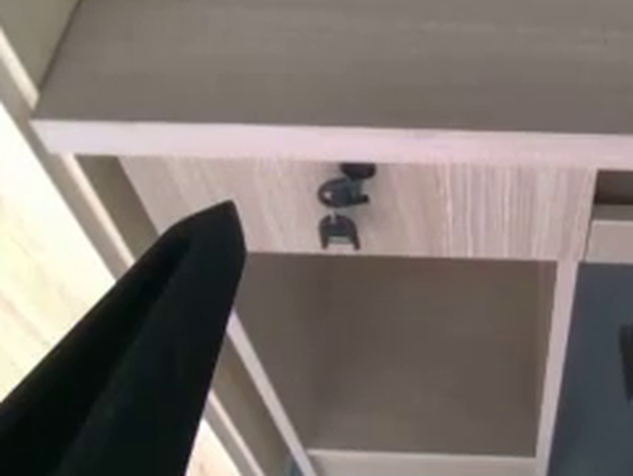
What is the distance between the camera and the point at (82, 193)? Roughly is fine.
About 57 cm from the camera.
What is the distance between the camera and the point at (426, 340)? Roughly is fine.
About 103 cm from the camera.
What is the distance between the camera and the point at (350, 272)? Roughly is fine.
About 112 cm from the camera.
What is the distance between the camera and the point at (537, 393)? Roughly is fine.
About 91 cm from the camera.
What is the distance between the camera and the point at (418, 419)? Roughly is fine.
About 97 cm from the camera.
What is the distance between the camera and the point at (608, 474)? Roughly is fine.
About 102 cm from the camera.
